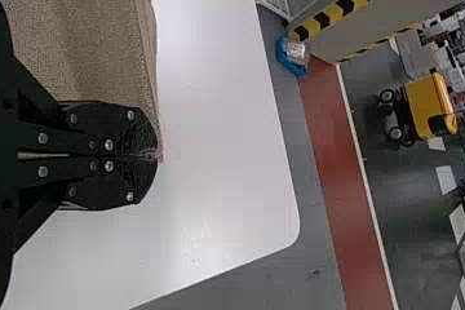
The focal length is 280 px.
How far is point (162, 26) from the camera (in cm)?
34.3
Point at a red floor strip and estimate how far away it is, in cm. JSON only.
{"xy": [349, 216], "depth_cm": 238.1}
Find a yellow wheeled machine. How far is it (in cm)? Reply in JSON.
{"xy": [416, 106], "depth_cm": 345.8}
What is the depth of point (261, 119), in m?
0.432
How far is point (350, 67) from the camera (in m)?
3.373
